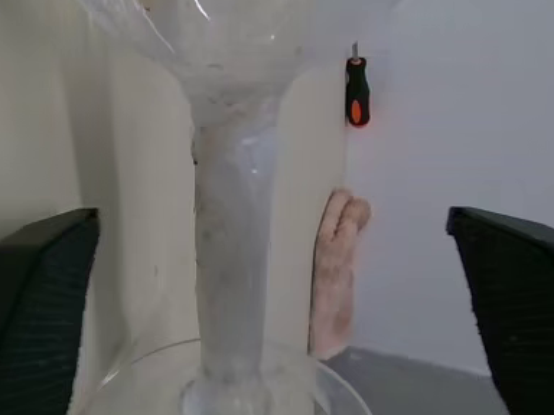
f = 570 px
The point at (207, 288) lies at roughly 11 centimeters from the camera.
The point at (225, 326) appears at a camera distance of 11 centimeters.
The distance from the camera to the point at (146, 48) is 9 centimeters.
